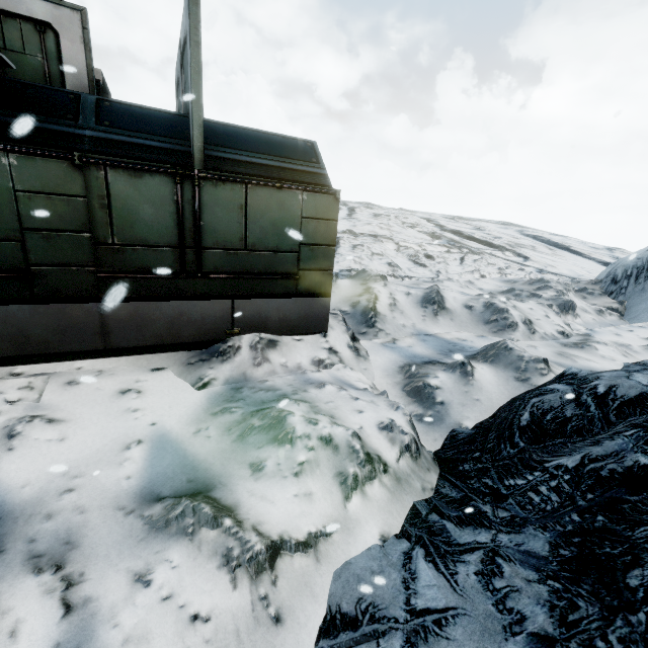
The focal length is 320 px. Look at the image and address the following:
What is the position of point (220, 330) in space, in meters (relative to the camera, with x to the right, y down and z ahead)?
(-1.71, 0.11, 5.34)

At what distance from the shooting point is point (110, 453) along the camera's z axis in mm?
3461

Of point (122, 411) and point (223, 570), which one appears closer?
point (223, 570)

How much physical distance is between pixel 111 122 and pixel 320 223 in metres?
3.29

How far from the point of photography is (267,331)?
571 cm

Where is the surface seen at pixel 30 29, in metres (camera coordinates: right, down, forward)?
(-4.31, -4.32, 4.76)

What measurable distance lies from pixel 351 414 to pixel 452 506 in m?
1.37

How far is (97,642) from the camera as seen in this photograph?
1.87 metres

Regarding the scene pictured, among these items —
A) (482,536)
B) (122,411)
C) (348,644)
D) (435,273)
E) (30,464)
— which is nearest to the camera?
(348,644)

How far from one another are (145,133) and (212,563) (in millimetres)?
5390

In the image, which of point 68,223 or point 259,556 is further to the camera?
point 68,223

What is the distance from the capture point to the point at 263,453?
3279mm

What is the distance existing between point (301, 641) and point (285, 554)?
0.50 meters

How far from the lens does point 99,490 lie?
118 inches

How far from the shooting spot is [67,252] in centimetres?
416

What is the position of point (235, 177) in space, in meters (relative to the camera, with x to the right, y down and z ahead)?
(-1.30, -2.14, 4.75)

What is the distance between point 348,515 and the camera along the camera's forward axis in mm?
2949

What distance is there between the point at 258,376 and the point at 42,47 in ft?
19.4

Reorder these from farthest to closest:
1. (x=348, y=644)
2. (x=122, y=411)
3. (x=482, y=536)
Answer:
(x=122, y=411)
(x=482, y=536)
(x=348, y=644)

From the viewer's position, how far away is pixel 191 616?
2.09 m

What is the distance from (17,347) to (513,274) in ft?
58.0

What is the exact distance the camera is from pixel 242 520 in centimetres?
253

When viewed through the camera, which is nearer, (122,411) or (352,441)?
(352,441)
